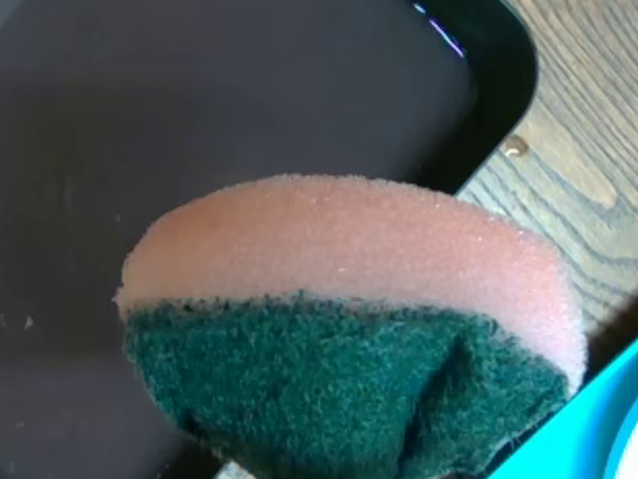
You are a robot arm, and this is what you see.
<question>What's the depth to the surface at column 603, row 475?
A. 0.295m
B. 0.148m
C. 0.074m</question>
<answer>A. 0.295m</answer>
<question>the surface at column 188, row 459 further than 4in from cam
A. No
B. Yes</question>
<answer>B. Yes</answer>
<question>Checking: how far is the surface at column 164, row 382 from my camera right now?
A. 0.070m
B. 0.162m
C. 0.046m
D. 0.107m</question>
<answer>A. 0.070m</answer>
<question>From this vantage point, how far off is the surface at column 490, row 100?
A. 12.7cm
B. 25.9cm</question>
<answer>B. 25.9cm</answer>
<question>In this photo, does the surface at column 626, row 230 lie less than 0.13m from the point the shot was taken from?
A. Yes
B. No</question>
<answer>B. No</answer>
